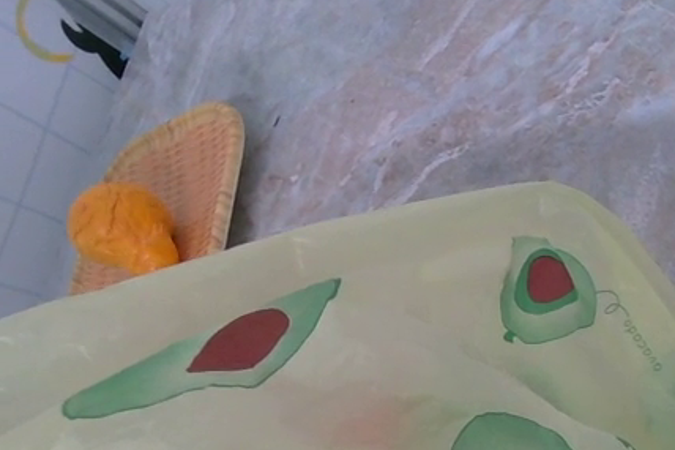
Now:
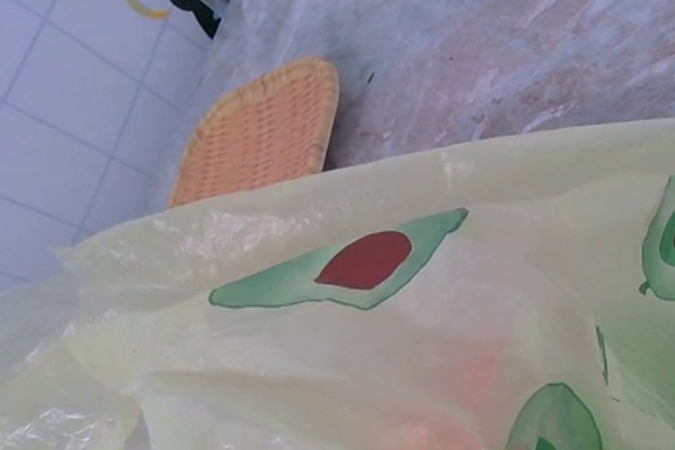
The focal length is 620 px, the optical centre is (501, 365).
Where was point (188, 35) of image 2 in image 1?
[95, 77]
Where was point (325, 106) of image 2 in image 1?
[231, 152]
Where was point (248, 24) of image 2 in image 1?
[155, 65]
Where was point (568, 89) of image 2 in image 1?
[463, 131]
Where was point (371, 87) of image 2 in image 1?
[277, 130]
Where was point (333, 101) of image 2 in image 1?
[239, 148]
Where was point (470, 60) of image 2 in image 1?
[371, 103]
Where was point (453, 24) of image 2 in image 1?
[353, 67]
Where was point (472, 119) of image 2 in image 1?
[374, 161]
